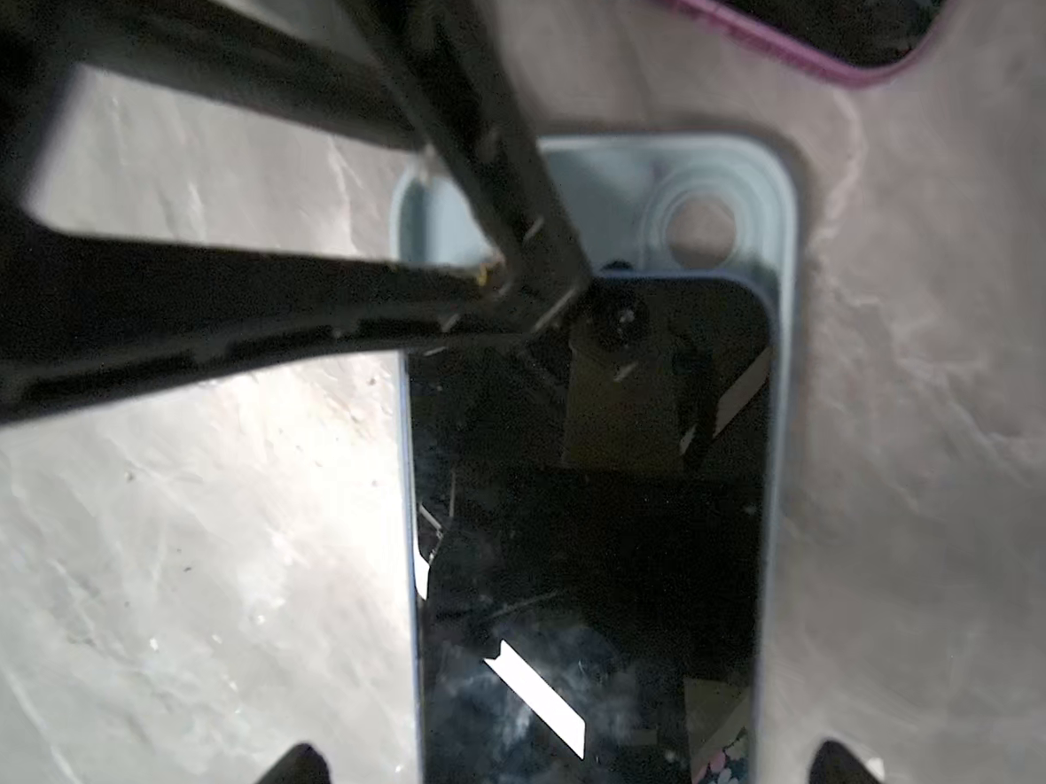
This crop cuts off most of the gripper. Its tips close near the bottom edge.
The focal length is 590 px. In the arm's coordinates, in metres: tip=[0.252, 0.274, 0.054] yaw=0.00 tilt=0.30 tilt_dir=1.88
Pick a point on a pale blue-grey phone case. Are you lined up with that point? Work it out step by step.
Pale blue-grey phone case: at (720, 197)
Spot straight below the gripper: (566, 637)
Gap right in the picture ≈ 0.030 m
Gap up in the picture ≈ 0.089 m
Picture right, in the arm's axes = (cos(yaw), sin(yaw)) = (cos(0.00), sin(0.00)) = (1.000, 0.000)
Picture up, in the arm's axes = (-sin(yaw), cos(yaw)) = (0.000, 1.000)
Move = gap right × picture right + gap up × picture up = 0.030 × (1.000, 0.000) + 0.089 × (0.000, 1.000) = (0.030, 0.089) m
New position = tip + move = (0.252, 0.274) + (0.030, 0.089) = (0.282, 0.363) m
Distance to move = √(0.030² + 0.089²) = 0.094 m
Lined up (within 0.02 m)? 0.094 ≥ 0.02, so no
